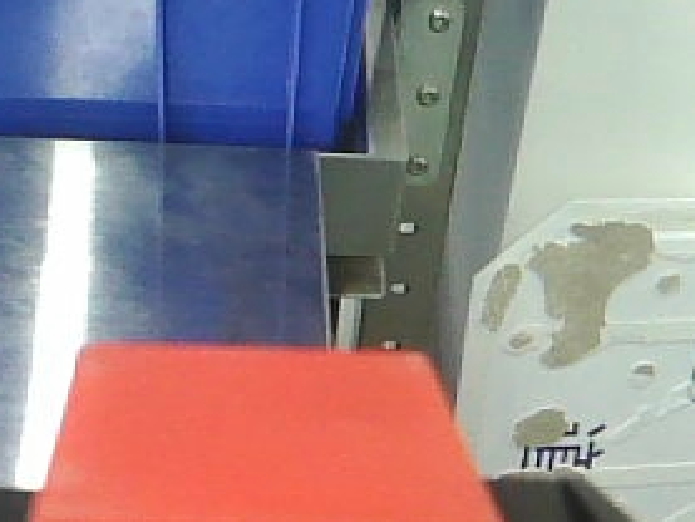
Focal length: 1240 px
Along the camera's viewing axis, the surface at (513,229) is 93.1 centimetres out.
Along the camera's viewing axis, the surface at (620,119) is 88.3 centimetres out.
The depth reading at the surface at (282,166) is 60.5 centimetres.
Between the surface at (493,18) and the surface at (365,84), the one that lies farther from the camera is the surface at (493,18).
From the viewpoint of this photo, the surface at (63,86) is 59.9 centimetres away.
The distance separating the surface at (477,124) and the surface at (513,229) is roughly 8.4 centimetres.
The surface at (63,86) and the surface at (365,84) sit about 17.1 centimetres from each other.
